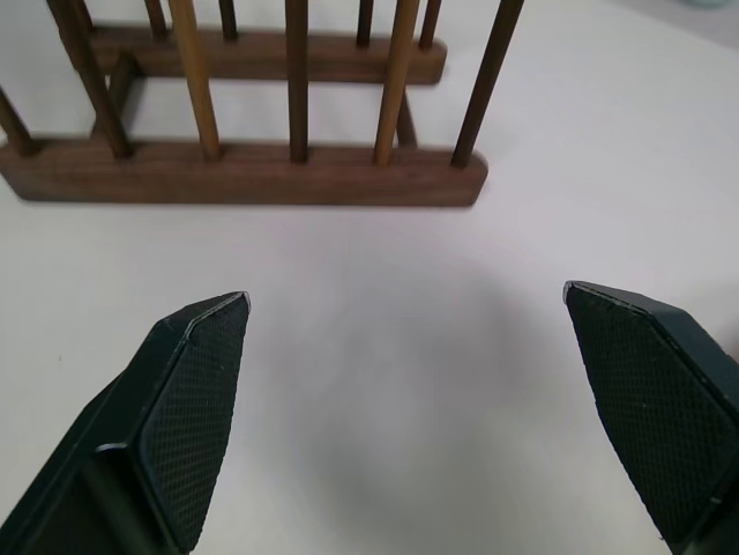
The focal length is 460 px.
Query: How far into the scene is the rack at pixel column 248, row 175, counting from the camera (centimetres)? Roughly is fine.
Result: Roughly 19 cm from the viewpoint.
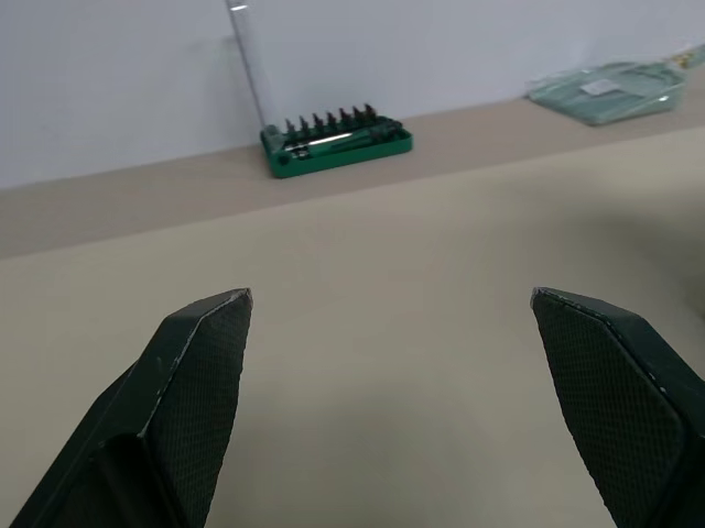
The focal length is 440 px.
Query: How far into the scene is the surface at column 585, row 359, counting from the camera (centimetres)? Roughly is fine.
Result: Roughly 8 cm from the viewpoint.
